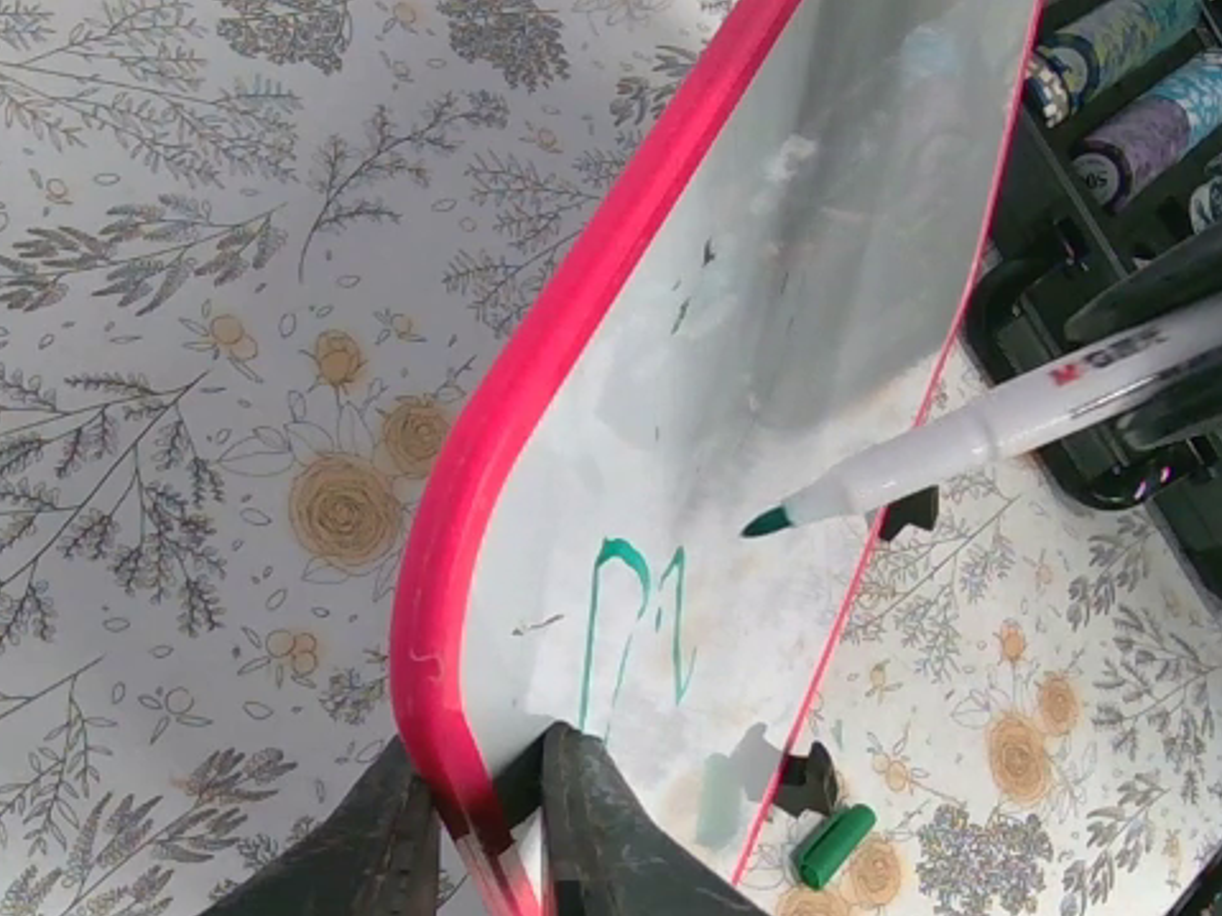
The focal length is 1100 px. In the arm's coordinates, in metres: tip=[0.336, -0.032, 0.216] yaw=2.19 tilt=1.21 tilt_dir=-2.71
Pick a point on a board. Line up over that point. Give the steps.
Board: at (725, 348)
Spot straight below the gripper: (209, 863)
Error right in the image ≈ 0.030 m
Error up in the image ≈ 0.062 m
Image right, in the arm's axes = (cos(yaw), sin(yaw)) = (cos(2.19), sin(2.19)) = (-0.580, 0.814)
Image up, in the arm's axes = (-sin(yaw), cos(yaw)) = (-0.814, -0.580)
Move = error right × image right + error up × image up = 0.030 × (-0.580, 0.814) + 0.062 × (-0.814, -0.580) = (-0.068, -0.012) m
Target = tip + move = (0.336, -0.032) + (-0.068, -0.012) = (0.268, -0.044) m
Length of the move = √((-0.068)² + (-0.012)²) = 0.069 m
Lined up already (within 0.02 m)? 0.069 ≥ 0.02, so no
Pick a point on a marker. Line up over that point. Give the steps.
Marker: at (1088, 386)
Spot straight below the gripper: (209, 863)
Error right in the image ≈ 0.064 m
Error up in the image ≈ 0.048 m
Image right, in the arm's axes = (cos(yaw), sin(yaw)) = (cos(2.19), sin(2.19)) = (-0.580, 0.814)
Image up, in the arm's axes = (-sin(yaw), cos(yaw)) = (-0.814, -0.580)
Move = error right × image right + error up × image up = 0.064 × (-0.580, 0.814) + 0.048 × (-0.814, -0.580) = (-0.076, 0.024) m
Target = tip + move = (0.336, -0.032) + (-0.076, 0.024) = (0.260, -0.008) m
Length of the move = √((-0.076)² + 0.024²) = 0.080 m
Lined up already (within 0.02 m)? 0.080 ≥ 0.02, so no
